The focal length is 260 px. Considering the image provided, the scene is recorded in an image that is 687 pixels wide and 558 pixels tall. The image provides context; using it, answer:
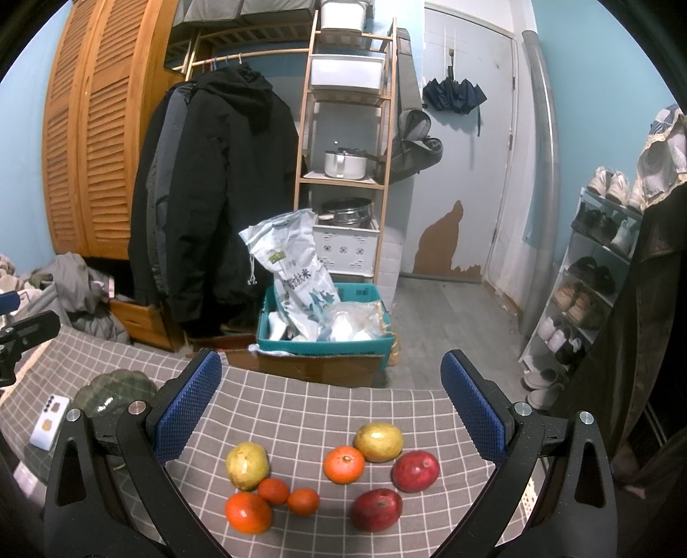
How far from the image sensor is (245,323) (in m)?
1.013

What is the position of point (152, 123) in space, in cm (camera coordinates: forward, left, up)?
(57.0, 55.3, 47.4)

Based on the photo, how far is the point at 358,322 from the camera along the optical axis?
692 mm

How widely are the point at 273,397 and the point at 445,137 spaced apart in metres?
1.630

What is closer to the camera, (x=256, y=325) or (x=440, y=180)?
(x=256, y=325)

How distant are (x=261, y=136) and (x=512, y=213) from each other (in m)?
1.594

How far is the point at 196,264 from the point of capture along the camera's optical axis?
2.176 feet

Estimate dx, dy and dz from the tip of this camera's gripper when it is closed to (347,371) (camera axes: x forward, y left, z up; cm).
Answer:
(55.6, -3.9, -21.6)

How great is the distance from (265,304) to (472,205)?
149.8 centimetres

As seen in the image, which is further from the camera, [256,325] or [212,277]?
[256,325]

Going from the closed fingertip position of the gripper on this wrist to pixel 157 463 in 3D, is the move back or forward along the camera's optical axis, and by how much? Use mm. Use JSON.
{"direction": "back", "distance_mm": 87}

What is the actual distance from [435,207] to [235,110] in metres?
1.341

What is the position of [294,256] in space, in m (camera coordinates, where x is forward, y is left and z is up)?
(0.732, 0.104, 0.061)

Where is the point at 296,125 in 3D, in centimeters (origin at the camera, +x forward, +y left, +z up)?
(98.0, 14.9, 64.4)

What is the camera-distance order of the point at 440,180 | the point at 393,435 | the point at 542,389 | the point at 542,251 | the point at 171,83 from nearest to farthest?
the point at 393,435, the point at 171,83, the point at 542,389, the point at 542,251, the point at 440,180

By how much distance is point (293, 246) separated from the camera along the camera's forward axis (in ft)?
2.362

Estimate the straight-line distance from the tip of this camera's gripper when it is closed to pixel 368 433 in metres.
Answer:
0.296

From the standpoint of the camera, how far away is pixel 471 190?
1.503 meters

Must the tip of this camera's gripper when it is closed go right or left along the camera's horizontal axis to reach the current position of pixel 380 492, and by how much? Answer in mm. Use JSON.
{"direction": "right", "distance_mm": 64}

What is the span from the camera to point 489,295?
1.637m

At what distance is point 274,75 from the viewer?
87.7 cm

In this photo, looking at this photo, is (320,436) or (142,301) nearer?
(320,436)

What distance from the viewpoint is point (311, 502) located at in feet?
0.845

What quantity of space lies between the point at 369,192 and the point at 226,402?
0.941 m

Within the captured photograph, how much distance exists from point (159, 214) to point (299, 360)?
1.812 ft

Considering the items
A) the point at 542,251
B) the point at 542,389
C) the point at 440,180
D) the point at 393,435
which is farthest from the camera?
the point at 440,180

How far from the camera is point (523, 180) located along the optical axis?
4.260 feet
